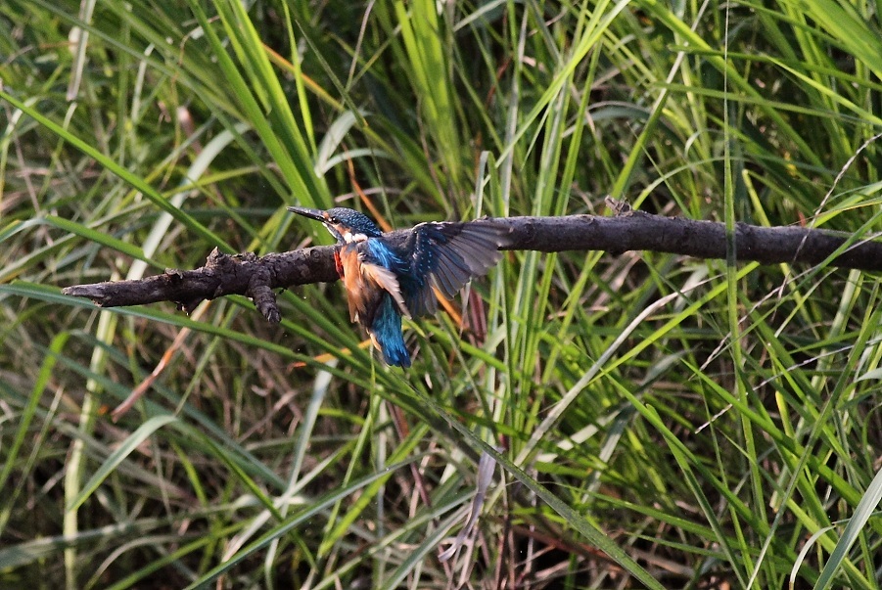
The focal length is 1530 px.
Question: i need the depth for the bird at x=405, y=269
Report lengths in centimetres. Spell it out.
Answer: Eighty-two centimetres

